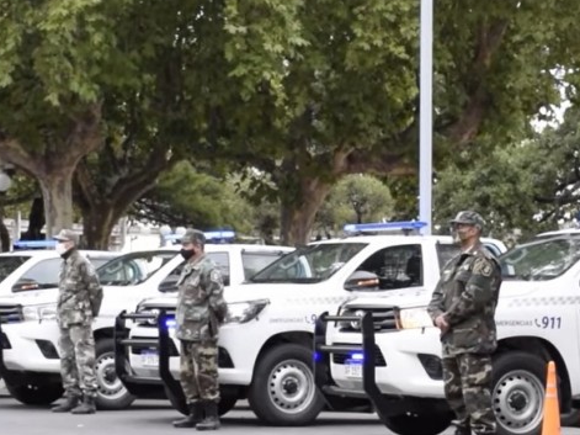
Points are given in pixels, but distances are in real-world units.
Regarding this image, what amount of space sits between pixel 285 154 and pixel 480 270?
66.0ft

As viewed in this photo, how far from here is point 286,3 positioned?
28.5m

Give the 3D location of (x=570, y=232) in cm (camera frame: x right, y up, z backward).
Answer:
(242, -13, -1499)

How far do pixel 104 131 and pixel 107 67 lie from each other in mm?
2738

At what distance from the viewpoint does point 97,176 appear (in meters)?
40.3

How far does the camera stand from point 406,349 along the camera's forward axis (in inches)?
553

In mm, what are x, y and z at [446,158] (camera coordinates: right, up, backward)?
(3028, 1144, -33670)

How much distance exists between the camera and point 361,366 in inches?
575

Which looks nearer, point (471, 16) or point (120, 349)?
point (120, 349)

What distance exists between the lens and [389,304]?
47.0ft

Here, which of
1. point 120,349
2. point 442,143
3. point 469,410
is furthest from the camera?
point 442,143

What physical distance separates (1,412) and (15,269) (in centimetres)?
307

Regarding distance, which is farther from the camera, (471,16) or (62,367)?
(471,16)

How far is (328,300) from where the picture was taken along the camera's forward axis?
16676 mm

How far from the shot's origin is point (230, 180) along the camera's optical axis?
63.7m

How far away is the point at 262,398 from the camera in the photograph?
16.4 m

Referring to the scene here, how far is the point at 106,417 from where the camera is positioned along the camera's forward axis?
697 inches

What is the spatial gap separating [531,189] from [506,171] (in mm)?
950

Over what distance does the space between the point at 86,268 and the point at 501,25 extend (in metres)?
16.3

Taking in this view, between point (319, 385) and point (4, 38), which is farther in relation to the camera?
point (4, 38)

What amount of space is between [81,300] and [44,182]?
14.6 m

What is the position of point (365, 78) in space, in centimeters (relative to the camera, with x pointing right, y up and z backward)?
(135, 250, -3129)

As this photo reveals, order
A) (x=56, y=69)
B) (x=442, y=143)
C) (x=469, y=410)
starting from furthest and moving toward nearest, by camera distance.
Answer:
1. (x=442, y=143)
2. (x=56, y=69)
3. (x=469, y=410)
